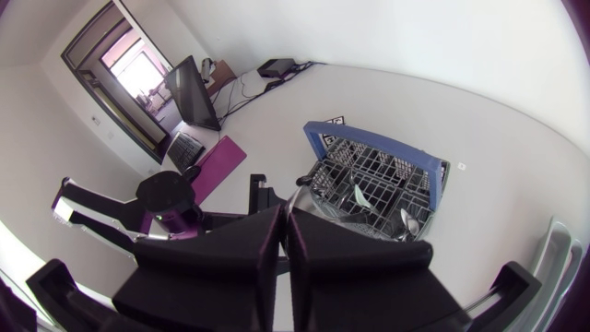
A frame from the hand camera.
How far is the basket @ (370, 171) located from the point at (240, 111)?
They're about 81.8 centimetres apart.

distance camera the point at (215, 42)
179.5 centimetres.

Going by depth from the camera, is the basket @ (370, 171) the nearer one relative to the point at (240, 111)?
Yes

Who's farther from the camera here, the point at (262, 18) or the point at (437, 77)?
the point at (262, 18)

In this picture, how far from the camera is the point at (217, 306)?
I'd say 3.6 centimetres.

